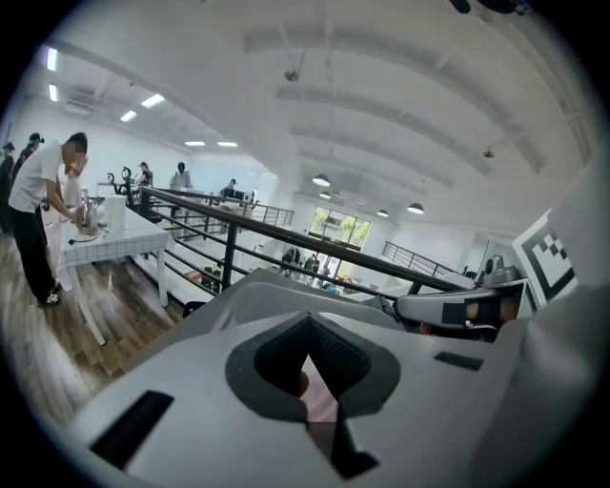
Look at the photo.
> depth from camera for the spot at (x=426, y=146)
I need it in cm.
254.6
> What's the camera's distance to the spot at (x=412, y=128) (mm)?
2224
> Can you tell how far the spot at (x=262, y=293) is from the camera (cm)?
32.8
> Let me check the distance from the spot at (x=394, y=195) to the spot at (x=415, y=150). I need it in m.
3.157
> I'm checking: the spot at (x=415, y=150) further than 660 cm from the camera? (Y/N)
N
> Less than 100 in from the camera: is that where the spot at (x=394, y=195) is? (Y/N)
N
